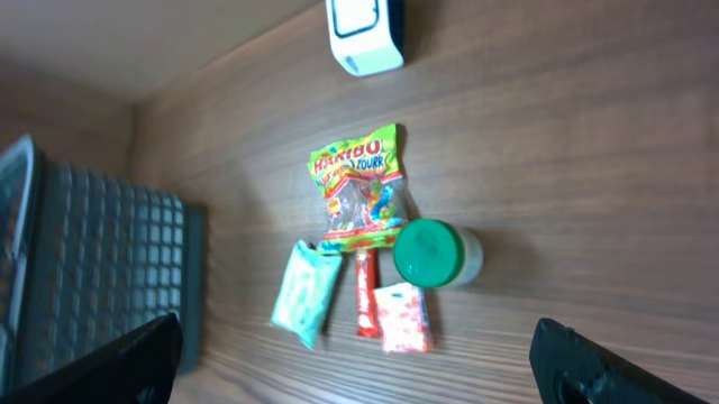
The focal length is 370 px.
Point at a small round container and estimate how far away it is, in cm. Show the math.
Location: (438, 248)
Endpoints: (438, 221), (438, 286)
Size in pixels = 286 - 221 = 65 px
True size ≈ 5.9 cm
Depth = focal length × true size / size in pixels = 370 × 5.9 / 65 = 33.6 cm
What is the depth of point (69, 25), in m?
0.670
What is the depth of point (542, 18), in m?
0.394
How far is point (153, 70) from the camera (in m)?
0.822
